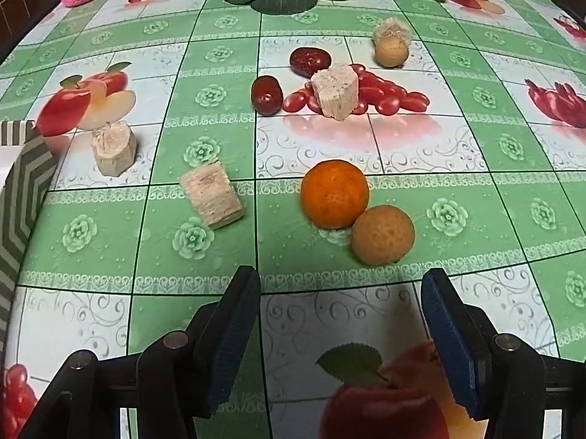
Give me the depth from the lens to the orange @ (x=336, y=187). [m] 0.147 meters
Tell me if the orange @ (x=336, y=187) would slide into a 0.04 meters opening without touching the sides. Yes
